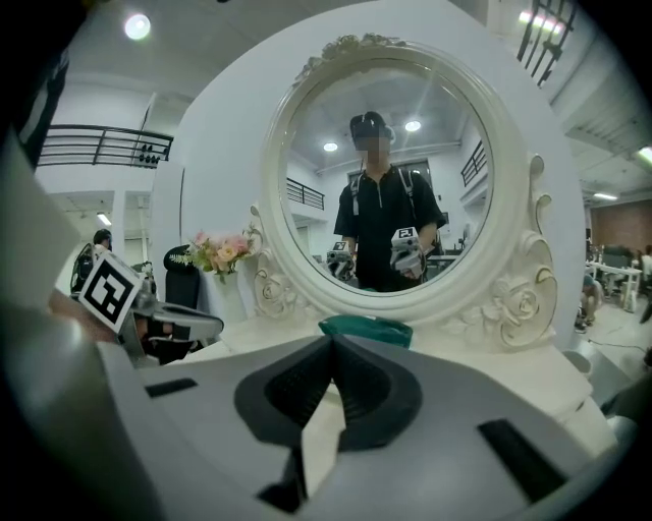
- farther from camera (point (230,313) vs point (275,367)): Point (230,313)
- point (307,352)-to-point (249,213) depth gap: 33 centimetres
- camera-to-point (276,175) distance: 36 centimetres
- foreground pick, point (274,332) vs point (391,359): Point (391,359)
